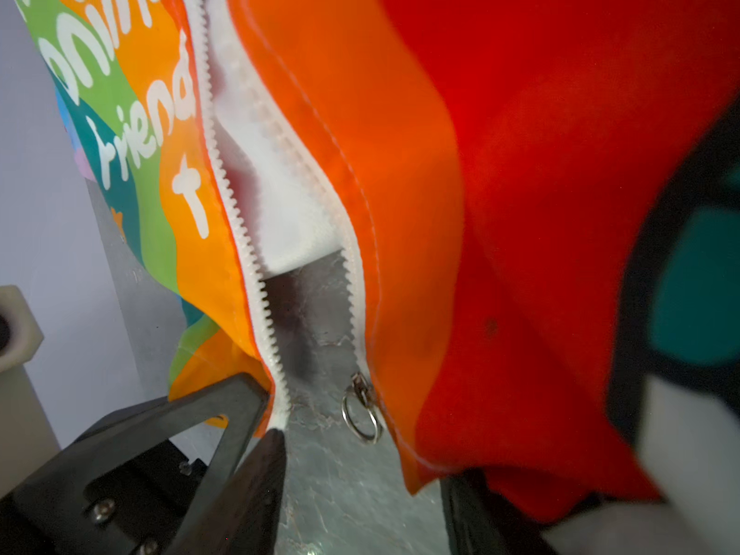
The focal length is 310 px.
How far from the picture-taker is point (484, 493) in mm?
69

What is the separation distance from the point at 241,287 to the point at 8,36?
657 millimetres

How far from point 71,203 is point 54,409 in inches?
11.35

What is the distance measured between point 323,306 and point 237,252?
0.037 metres

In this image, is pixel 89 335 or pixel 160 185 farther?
pixel 89 335

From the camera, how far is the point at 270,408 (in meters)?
0.129

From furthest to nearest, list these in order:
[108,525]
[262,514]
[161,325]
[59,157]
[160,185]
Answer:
[59,157] → [161,325] → [160,185] → [108,525] → [262,514]

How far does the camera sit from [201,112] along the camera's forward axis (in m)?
0.109

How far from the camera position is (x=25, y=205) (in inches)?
17.10

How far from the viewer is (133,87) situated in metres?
0.137

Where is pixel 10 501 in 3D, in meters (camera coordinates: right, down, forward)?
(-0.119, 0.069, 0.103)

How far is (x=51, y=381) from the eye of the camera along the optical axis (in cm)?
44.9

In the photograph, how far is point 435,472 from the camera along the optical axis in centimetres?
9.1

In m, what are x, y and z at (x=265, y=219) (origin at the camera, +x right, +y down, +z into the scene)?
(-0.038, -0.020, 0.111)

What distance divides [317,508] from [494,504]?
0.133 metres

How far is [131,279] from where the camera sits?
1.221 ft

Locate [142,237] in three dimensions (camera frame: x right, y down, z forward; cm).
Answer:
(-12.3, -2.0, 16.4)

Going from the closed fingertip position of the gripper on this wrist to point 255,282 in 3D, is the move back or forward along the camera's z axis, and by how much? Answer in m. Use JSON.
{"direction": "forward", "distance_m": 0.021}

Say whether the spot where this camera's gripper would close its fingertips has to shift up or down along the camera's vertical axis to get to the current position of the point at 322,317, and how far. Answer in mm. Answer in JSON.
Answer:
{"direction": "up", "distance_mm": 33}

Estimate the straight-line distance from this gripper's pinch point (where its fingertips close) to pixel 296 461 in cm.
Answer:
9.6

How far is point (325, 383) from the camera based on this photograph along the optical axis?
0.447 ft

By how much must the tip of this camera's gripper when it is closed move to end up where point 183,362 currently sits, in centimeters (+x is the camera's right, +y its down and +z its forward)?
(-7.8, -1.3, 3.9)

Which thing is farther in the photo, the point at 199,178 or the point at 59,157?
the point at 59,157

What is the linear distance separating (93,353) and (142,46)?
0.531 metres

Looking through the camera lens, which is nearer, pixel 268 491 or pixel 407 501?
pixel 268 491

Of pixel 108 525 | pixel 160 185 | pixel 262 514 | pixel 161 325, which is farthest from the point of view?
pixel 161 325

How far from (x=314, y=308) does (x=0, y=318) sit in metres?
0.128
